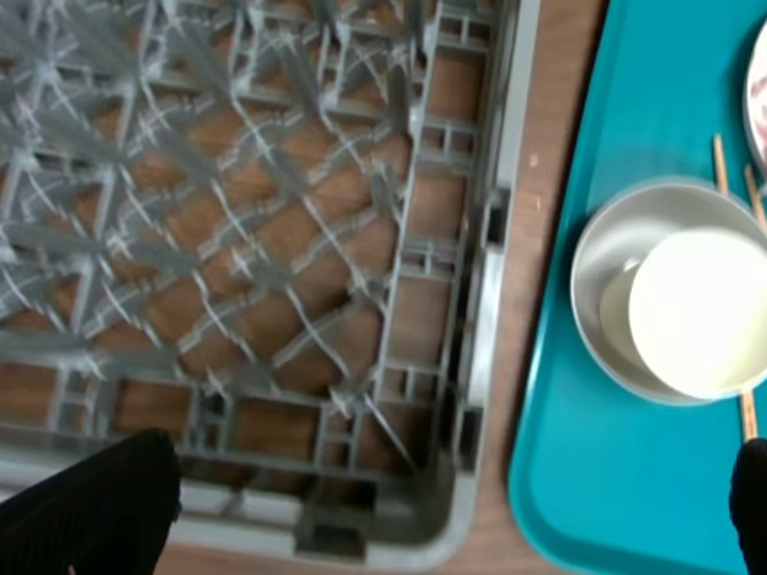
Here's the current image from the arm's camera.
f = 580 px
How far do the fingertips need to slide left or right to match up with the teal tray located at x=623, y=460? In the left-right direction, the teal tray is displaced from the claw by 9.9 centimeters to the right.
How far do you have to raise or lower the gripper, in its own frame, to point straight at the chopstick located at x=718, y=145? The up/down move of the end effector in its own frame that lines it up with the chopstick located at x=718, y=145 is 2.6 centimeters down.
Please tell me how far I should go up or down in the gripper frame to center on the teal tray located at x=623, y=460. The up/down move of the end effector in its own frame that lines it up with the teal tray located at x=623, y=460 is 18.6 centimeters down.
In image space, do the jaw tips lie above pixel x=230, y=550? Yes.
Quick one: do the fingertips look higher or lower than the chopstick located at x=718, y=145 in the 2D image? In the 2D image, the fingertips appear lower than the chopstick located at x=718, y=145.
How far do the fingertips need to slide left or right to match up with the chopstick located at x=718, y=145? In the left-right direction, the chopstick located at x=718, y=145 is displaced from the claw by 16.7 centimeters to the right.
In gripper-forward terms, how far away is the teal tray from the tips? The forward distance from the fingertips along the gripper's pointing direction to the teal tray is 18.3 centimeters.
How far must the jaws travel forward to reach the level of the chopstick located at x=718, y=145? Along the tool axis, the chopstick located at x=718, y=145 sits beyond the tool tip by 29.1 centimeters.
